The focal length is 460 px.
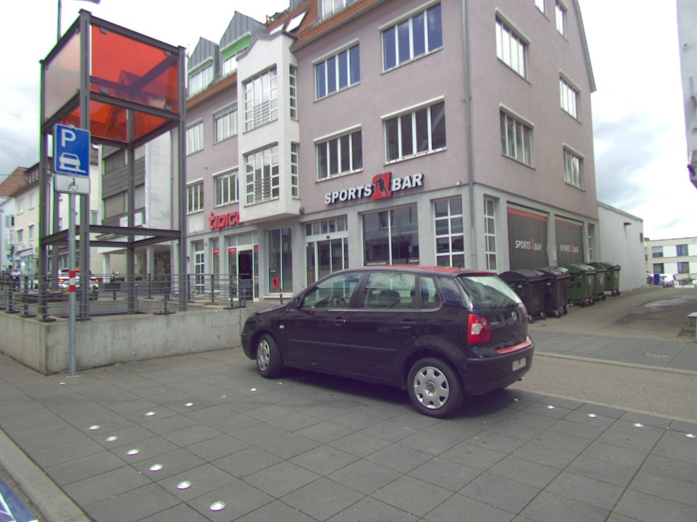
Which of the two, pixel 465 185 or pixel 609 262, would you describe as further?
pixel 609 262

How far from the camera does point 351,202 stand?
1603 centimetres

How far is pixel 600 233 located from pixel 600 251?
2.75 ft

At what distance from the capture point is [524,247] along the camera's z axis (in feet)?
50.2

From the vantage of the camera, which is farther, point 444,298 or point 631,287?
point 631,287

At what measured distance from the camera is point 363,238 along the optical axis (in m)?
16.1

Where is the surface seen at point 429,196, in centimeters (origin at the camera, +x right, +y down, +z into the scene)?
(245, -189, 1389)

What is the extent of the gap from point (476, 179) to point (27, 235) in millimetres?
45799

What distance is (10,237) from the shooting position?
46.3 m

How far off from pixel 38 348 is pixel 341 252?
46.3ft

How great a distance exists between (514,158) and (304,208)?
772 cm

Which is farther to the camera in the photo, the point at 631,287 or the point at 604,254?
the point at 631,287

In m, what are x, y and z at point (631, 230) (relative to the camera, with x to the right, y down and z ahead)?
(16.41, -1.72, 26.45)

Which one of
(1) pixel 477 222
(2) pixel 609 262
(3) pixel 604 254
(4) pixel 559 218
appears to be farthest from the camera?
(3) pixel 604 254

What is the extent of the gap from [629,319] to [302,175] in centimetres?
1189

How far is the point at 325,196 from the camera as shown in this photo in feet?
54.9

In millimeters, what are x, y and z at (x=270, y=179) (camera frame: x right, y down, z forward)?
(-3732, -3796, 22071)

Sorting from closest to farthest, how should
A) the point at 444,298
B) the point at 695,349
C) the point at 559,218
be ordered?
the point at 444,298 → the point at 695,349 → the point at 559,218

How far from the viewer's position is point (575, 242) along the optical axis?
63.4 ft

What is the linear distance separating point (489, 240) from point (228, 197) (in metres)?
12.6

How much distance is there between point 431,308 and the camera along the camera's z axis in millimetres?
4504

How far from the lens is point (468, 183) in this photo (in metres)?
13.0

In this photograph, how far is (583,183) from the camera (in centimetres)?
2045
